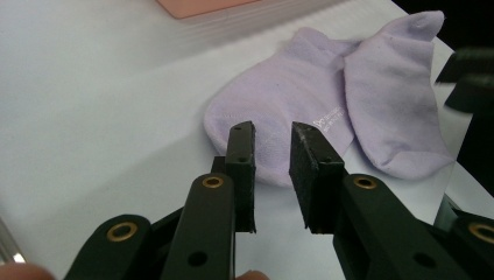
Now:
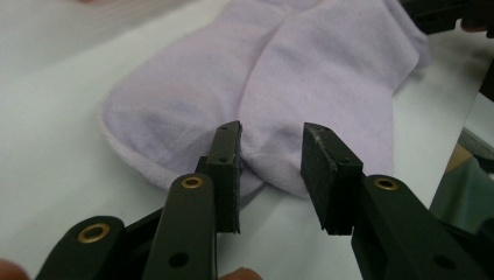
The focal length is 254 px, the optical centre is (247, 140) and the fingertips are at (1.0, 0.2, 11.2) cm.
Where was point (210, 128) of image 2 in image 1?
[286, 139]
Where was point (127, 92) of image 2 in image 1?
[223, 105]
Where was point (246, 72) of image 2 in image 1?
[305, 99]
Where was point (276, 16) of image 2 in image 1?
[324, 59]
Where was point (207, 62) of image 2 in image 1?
[276, 88]
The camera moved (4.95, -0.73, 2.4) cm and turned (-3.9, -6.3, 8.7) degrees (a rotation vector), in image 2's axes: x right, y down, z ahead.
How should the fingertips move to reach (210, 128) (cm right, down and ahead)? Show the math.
In image 1: (286, 139)
Lens distortion: small
With the camera's turn undone = (286, 139) rotated by (3.9, 6.3, -8.7) degrees = (313, 113)
Disparity in x = 313 - 210 = 103 px
Pixels from centre = 313 - 247 = 66 px
Depth = (focal length * move right - pixels from centre * move ahead) / disparity = (254 * 4.95 - 66 * 2.4) / 103 = (1257.3 - 158.4) / 103 = 1098.9 / 103 = 10.7 cm
Right of the camera = (x - centre x) * depth / focal length = (210 - 247) * 10.7 / 254 = -1.6 cm
Down from the camera = (y - centre y) * depth / focal length = (128 - 140) * 10.7 / 254 = -0.5 cm
From the fingertips = (right, down, depth) - fingertips = (-1.6, -0.5, 10.7) - (1.0, 0.2, 11.2) = (-2.6, -0.7, -0.5) cm
Is that point where the fingertips would close? maybe
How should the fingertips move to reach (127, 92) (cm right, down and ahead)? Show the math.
In image 1: (223, 105)
Lens distortion: small
With the camera's turn undone = (223, 105) rotated by (3.9, 6.3, -8.7) degrees = (244, 89)
Disparity in x = 244 - 127 = 117 px
Pixels from centre = 244 - 247 = -3 px
Depth = (focal length * move right - pixels from centre * move ahead) / disparity = (254 * 4.95 - (-3) * 2.4) / 117 = (1257.3 - (-7.2)) / 117 = 1264.5 / 117 = 10.8 cm
Right of the camera = (x - centre x) * depth / focal length = (127 - 247) * 10.8 / 254 = -5.1 cm
Down from the camera = (y - centre y) * depth / focal length = (92 - 140) * 10.8 / 254 = -2.0 cm
From the fingertips = (right, down, depth) - fingertips = (-5.1, -2.0, 10.8) - (1.0, 0.2, 11.2) = (-6.1, -2.2, -0.4) cm
Is that point where the fingertips would close? no
